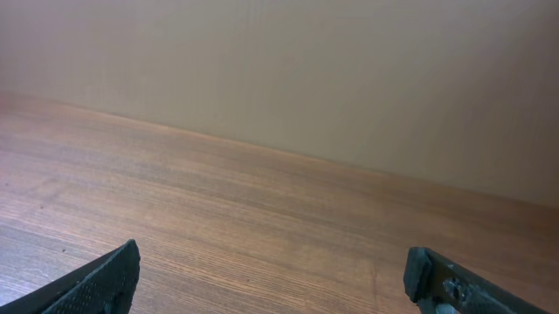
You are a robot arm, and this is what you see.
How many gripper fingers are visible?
Two
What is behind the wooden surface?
A plain pale wall
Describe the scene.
A bare brown wooden surface with visible grain stretches across the view, with a plain pale wall behind it. Two dark gripper fingers poke in at the lower left and lower right corners. Nothing is resting on the wood.
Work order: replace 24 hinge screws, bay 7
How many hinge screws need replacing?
24
I'm trying to figure out if the spot at pixel x=406, y=254 or the plain wall at x=350, y=71 is closer to the camera. Which?
Closer: the spot at pixel x=406, y=254
